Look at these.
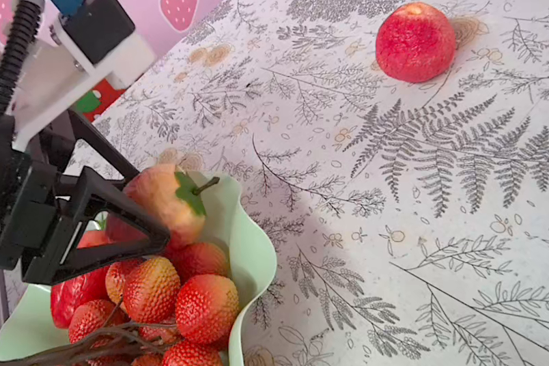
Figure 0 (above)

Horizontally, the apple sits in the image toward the right.
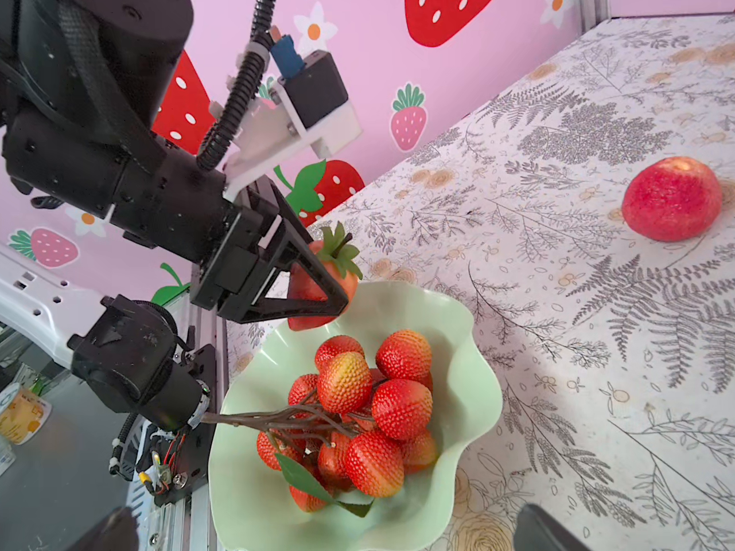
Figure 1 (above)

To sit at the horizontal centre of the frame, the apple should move left.
